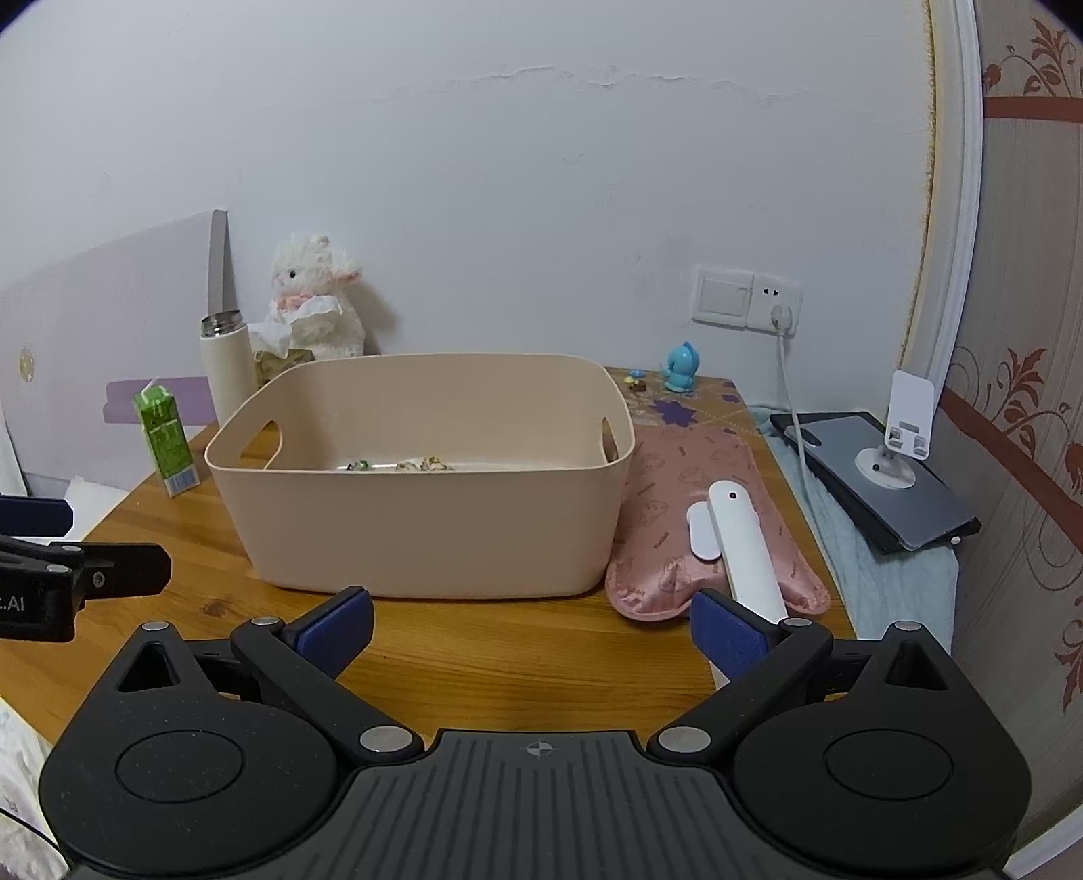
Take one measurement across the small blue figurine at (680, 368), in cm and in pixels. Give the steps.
Real span ≈ 7.4 cm
Edge pixels: (675, 392), (688, 341)
Span in pixels = sqrt((688 - 675)^2 + (392 - 341)^2) = 53 px
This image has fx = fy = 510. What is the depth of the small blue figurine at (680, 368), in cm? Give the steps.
Distance from the camera = focal length * real span / span in pixels = 510 * 7.4 / 53 = 71.2 cm
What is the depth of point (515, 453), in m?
0.490
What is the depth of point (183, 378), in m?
0.727
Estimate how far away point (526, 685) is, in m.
0.292
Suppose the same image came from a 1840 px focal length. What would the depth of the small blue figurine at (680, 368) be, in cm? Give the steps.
Distance from the camera = focal length * real span / span in pixels = 1840 * 7.4 / 53 = 256.9 cm
